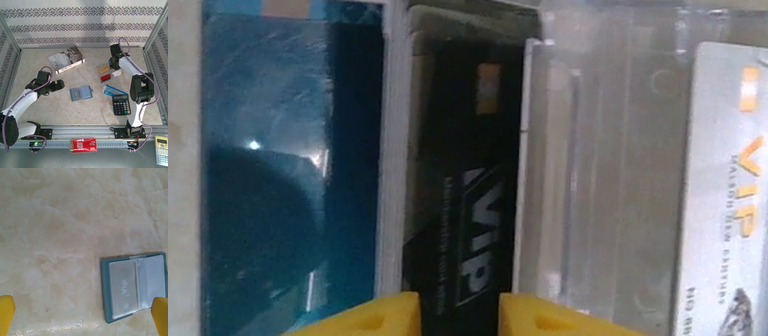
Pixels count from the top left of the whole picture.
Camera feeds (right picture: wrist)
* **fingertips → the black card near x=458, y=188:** 2.5 cm
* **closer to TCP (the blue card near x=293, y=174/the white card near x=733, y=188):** the blue card
